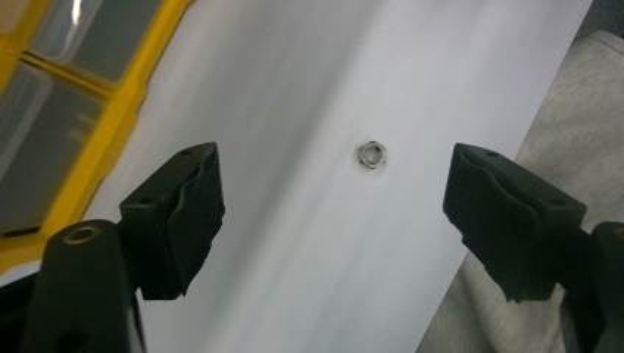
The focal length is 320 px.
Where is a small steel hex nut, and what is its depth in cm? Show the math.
Location: (373, 155)
Edges: (359, 155), (386, 155)
Size in pixels = 386 - 359 = 27 px
Physical size ≈ 2.2 cm
Distance from the camera = focal length × physical size / size in pixels = 320 × 2.2 / 27 = 26.1 cm
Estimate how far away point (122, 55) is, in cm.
23.7
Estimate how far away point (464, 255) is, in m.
0.270
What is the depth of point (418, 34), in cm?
27.8
